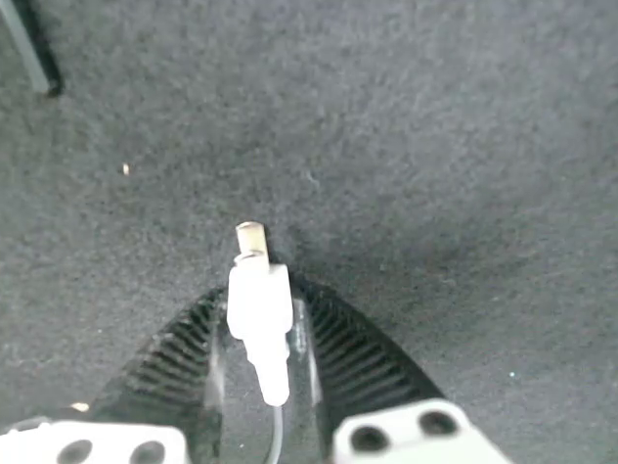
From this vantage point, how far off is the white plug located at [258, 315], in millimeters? 117 mm.
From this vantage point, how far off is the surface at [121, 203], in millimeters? 128 mm.
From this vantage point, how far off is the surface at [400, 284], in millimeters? 143 mm.
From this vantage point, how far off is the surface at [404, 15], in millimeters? 102 mm.
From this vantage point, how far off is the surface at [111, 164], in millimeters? 121 mm.
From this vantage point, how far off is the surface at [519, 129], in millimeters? 114 mm.
